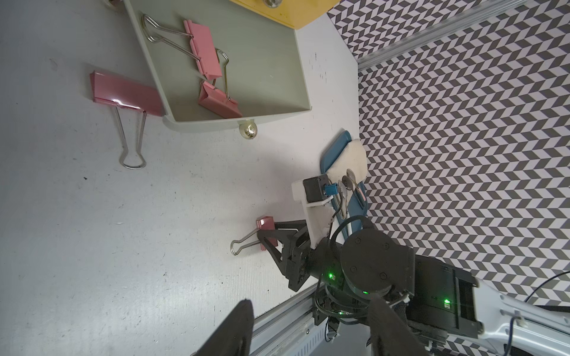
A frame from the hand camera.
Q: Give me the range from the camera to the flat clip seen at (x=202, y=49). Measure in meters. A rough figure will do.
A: Approx. 0.24 meters.
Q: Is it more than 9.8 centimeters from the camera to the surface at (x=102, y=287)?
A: Yes.
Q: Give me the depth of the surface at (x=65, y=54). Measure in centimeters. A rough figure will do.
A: Approx. 17 centimeters.
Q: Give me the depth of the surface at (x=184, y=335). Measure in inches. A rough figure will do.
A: Approx. 10 inches.
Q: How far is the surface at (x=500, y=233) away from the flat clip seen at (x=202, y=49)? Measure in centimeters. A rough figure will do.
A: Approx. 83 centimeters.
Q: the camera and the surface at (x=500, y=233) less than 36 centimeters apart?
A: No.
